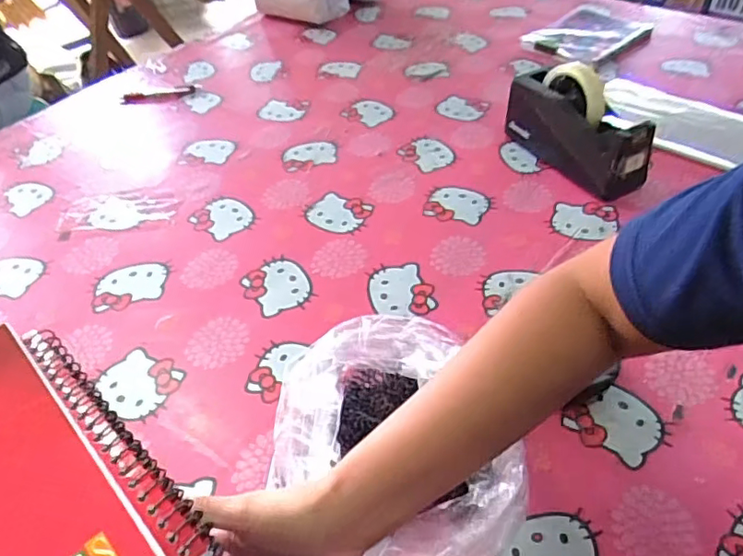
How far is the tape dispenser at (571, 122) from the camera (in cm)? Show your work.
Opposite edges: (514, 77), (647, 176)
Actual span ~ 22.0 cm
Apparent span = sqrt((647 - 514)**2 + (176 - 77)**2) = 166 px
Focal length ~ 560 px
Depth = focal length * actual span / apparent span = 560 * 22.0 / 166 = 74.2 cm
